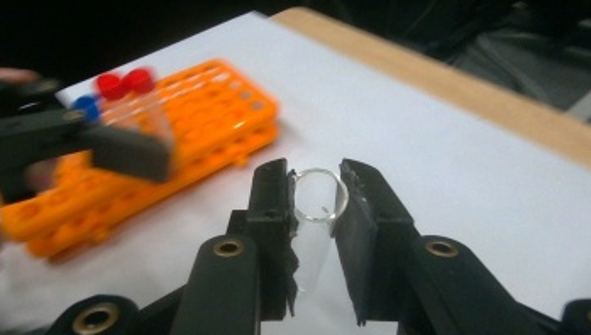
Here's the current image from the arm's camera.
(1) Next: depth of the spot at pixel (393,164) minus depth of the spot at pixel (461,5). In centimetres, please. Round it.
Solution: -119
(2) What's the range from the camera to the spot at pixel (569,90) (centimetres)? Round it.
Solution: 145
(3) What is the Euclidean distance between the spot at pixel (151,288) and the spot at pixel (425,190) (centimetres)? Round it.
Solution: 24
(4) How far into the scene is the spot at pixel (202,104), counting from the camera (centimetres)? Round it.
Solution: 35
